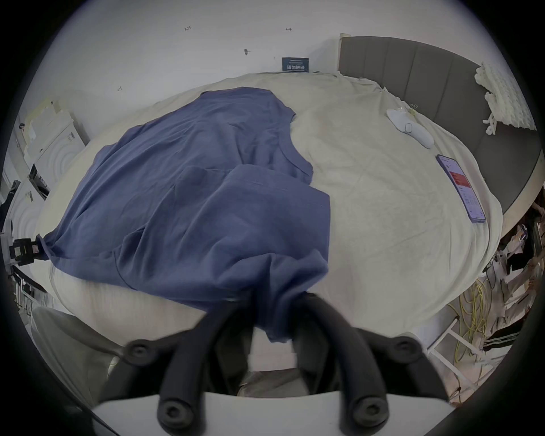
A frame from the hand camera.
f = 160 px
Work out how far the spot at pixel (x=140, y=170) is from the camera's viewpoint. (in centimeters) Tell me briefly.
Answer: Somewhere near 22.0 centimeters.
How far back from the lens is the spot at pixel (x=316, y=220)? (in centimeters) Answer in a sentence.
Answer: The spot at pixel (x=316, y=220) sits about 14.4 centimeters away.
Need the farther of the spot at pixel (x=323, y=114) and the spot at pixel (x=166, y=324) from the camera. Tell me briefly.
Answer: the spot at pixel (x=323, y=114)
Could you work out the distance between the spot at pixel (x=328, y=112) and the spot at pixel (x=316, y=220)? (in centimeters) Answer in a sentence.
Answer: I get 25.5 centimeters.
Which is more close to camera, the spot at pixel (x=148, y=120) or the spot at pixel (x=262, y=80)? Answer in a sentence.
Answer: The spot at pixel (x=148, y=120) is the nearer one.
How far does the camera sit from the spot at pixel (x=328, y=112)? (in centimeters) Tell me briefly.
Answer: Somewhere near 26.5 centimeters.
Work out how far the spot at pixel (x=166, y=324) is from the spot at pixel (x=140, y=170). (in centimeters) Tell me briefly.
Answer: Close to 25.8 centimeters.
